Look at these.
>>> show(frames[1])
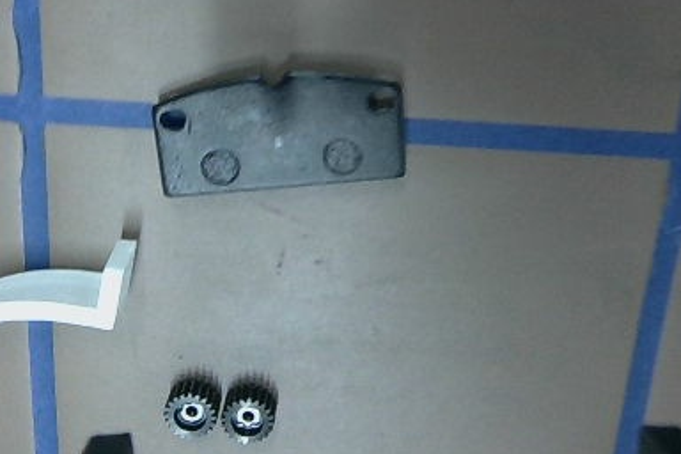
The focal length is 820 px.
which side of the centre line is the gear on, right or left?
left
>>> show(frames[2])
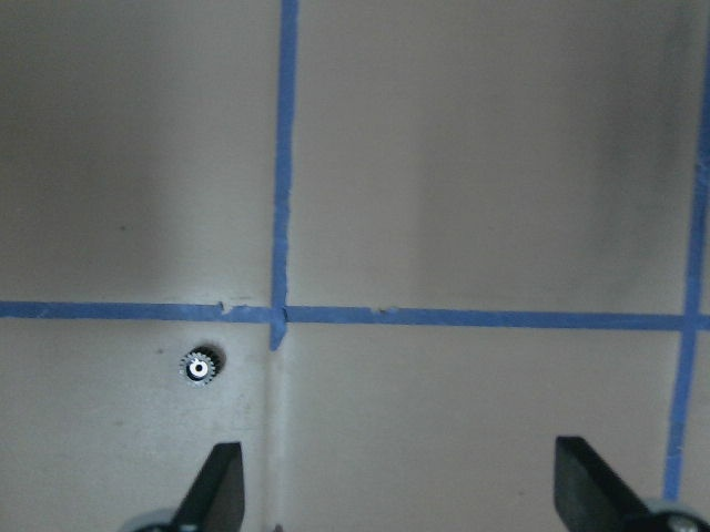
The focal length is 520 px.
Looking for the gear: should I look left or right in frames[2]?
left
